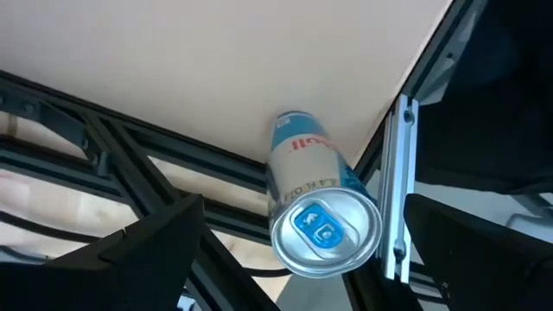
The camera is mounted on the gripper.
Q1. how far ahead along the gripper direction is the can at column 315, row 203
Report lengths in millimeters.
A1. 33

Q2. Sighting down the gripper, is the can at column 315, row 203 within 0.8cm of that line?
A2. nope

